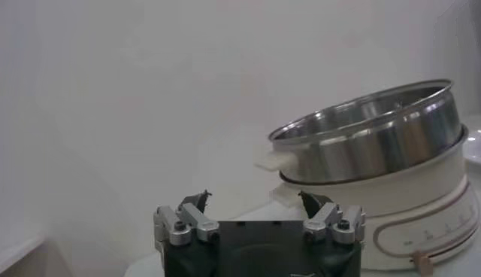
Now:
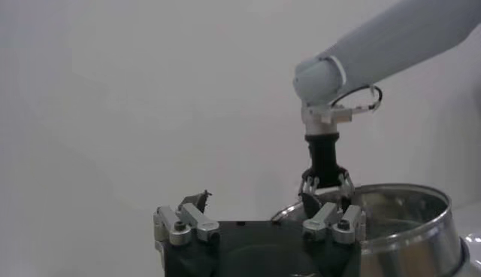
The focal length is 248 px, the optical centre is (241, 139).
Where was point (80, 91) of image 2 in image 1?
[51, 24]
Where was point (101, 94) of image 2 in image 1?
[76, 27]
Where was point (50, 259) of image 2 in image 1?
[54, 203]
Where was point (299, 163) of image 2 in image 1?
[294, 90]
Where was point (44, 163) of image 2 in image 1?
[27, 108]
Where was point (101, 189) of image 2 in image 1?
[93, 130]
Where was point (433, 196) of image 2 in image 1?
[433, 87]
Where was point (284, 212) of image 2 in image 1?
[284, 129]
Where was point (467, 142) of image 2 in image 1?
[462, 59]
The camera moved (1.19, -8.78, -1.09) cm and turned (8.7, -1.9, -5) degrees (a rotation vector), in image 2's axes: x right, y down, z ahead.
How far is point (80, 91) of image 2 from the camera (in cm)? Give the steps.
Match in image 1: (51, 24)
Lens distortion: small
Without the rotation = (51, 24) rotated by (-8.7, 1.9, 5) degrees = (83, 55)
Shift in y = 55 - 91 = -36 px
Pixels from centre = 55 - 139 = -84 px
Depth = (focal length · move down - pixels from centre · move ahead) / shift = (248 · (-8.78) - (-84) · (-1.09)) / (-36) = (-2177.44 - 91.56) / (-36) = -2269 / (-36) = 63.0 cm
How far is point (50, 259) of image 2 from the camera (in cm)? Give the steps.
Match in image 1: (54, 203)
Lens distortion: small
Without the rotation = (54, 203) rotated by (-8.7, 1.9, 5) degrees = (52, 226)
Shift in y = 226 - 259 = -33 px
Pixels from centre = 226 - 139 = 87 px
Depth = (focal length · move down - pixels from centre · move ahead) / shift = (248 · (-8.78) - 87 · (-1.09)) / (-33) = (-2177.44 - (-94.83)) / (-33) = -2082.61 / (-33) = 63.1 cm
